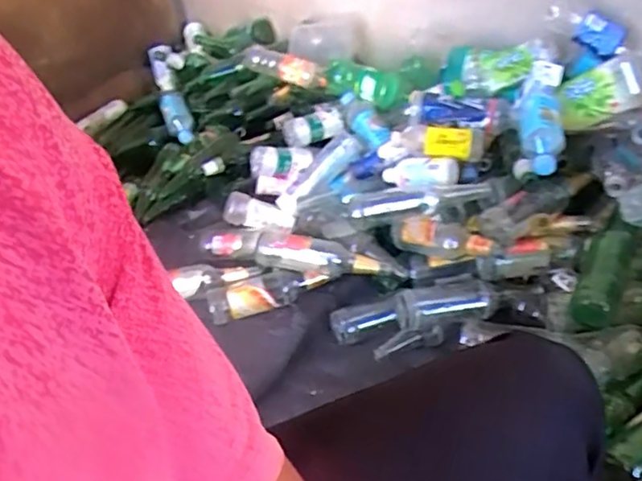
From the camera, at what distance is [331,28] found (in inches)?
60.14

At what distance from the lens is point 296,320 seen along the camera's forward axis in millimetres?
1183

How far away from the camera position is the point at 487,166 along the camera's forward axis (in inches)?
47.12

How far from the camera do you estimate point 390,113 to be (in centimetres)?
133.4

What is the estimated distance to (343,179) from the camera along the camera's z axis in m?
1.306

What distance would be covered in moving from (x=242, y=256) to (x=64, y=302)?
1070 millimetres

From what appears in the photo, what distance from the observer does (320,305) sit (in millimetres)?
1208

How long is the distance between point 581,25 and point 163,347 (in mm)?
1075

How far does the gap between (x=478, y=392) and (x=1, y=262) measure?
1.145ft

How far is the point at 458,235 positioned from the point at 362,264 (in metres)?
0.193

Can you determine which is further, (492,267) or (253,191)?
(253,191)

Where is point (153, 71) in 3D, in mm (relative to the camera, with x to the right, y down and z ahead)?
(-473, -478, 1756)

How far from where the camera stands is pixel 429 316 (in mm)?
1075

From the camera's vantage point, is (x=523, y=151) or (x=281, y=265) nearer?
(x=523, y=151)

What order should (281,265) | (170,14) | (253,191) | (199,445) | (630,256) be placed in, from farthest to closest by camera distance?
(170,14), (253,191), (281,265), (630,256), (199,445)

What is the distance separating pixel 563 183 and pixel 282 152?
575 mm

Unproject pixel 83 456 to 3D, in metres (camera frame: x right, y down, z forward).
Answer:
(-0.088, 0.080, 0.230)

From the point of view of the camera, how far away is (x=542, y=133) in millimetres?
1051

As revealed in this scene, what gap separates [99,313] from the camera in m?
0.241

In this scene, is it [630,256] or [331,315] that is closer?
[630,256]

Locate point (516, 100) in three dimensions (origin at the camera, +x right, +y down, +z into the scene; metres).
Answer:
(0.370, -0.266, 1.180)

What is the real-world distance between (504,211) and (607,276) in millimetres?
199

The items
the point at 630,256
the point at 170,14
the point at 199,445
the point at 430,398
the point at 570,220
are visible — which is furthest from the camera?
the point at 170,14
